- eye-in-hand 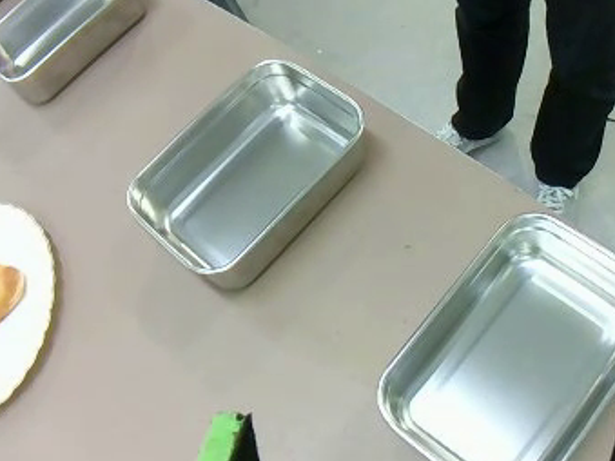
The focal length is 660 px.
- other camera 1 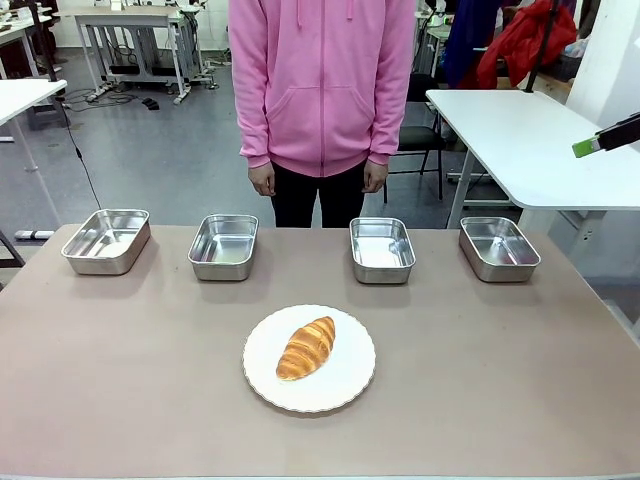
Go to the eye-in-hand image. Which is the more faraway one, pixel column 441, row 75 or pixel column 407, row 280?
Pixel column 441, row 75

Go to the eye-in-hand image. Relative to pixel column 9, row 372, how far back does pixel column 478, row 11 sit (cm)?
62.9 centimeters

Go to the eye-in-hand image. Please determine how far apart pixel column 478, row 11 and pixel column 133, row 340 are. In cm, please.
92.6 centimeters

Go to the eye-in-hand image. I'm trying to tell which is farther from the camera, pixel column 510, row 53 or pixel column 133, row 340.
Pixel column 510, row 53

